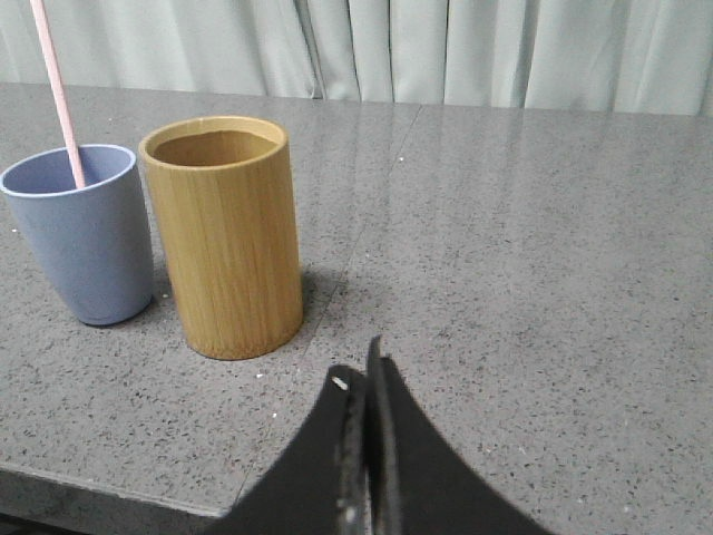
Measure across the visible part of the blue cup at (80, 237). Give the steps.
Actual size ≈ 12.1 cm
Edge pixels: (63, 148), (97, 325)
Apparent size = √((97 − 63)² + (325 − 148)²) = 180 px
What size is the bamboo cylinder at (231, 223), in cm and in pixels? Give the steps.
Actual size ≈ 15.1 cm
Edge pixels: (207, 117), (262, 353)
Apparent size = √((262 − 207)² + (353 − 117)²) = 242 px
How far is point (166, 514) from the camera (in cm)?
26.7
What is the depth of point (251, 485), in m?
0.271
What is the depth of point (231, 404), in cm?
31.5
